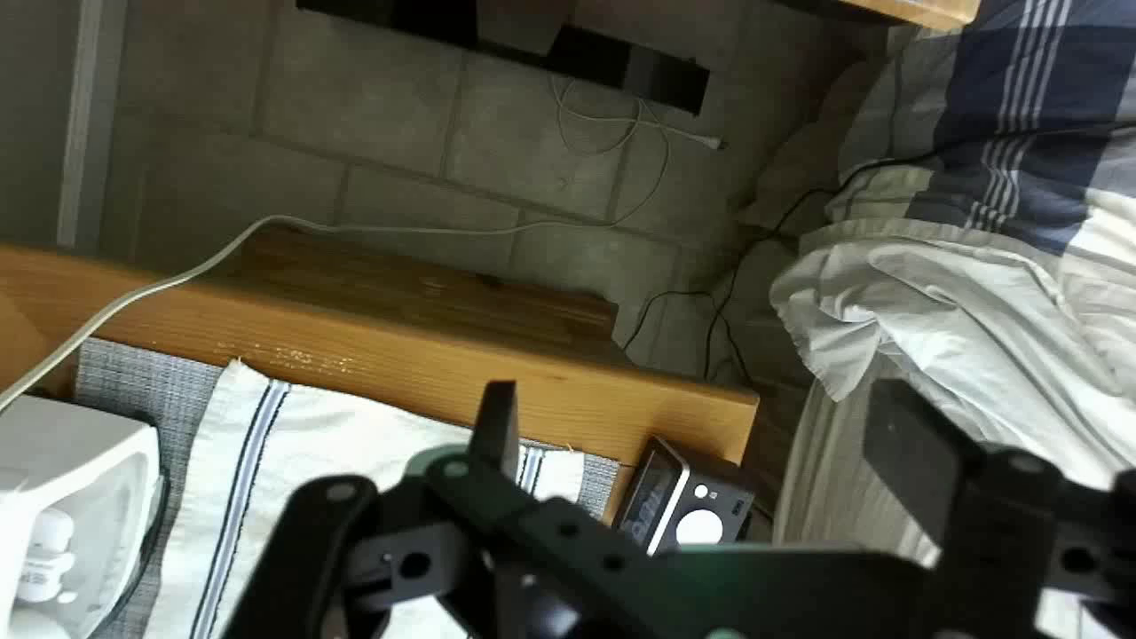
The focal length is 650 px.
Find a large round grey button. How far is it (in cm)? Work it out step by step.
Location: (699, 524)
Edge pixels: (676, 527), (722, 526)
Span in the image = sqrt((722 - 676)**2 + (527 - 526)**2) = 46 px
True span ~ 3.9 cm
Distance = focal length * true span / span in the image = 650 * 3.9 / 46 = 55.1 cm
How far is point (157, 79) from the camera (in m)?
1.067
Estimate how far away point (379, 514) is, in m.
0.110
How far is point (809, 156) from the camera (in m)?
1.055
